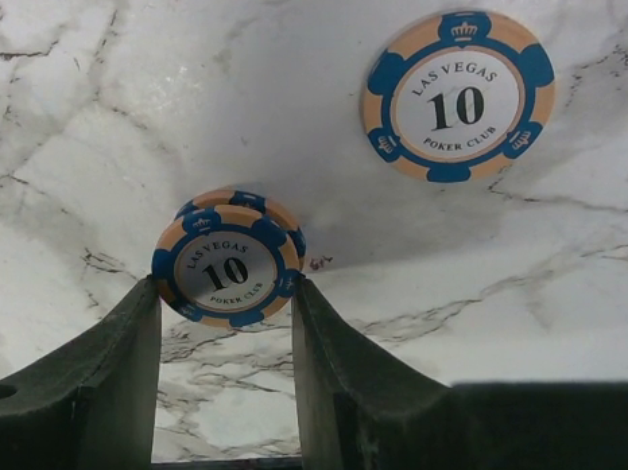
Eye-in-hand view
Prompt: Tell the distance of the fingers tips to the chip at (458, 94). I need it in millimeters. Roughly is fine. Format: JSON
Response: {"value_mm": 78}

